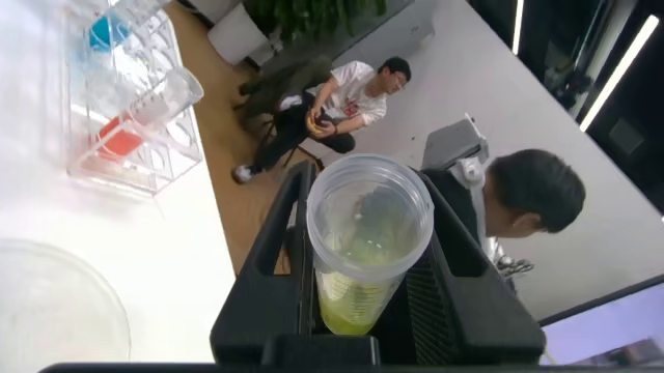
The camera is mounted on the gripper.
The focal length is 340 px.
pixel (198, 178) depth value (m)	0.43
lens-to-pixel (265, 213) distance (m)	2.10
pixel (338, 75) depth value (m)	2.24
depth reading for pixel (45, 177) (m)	0.26
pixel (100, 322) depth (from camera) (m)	0.24
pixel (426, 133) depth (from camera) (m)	3.25
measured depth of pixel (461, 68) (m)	3.27
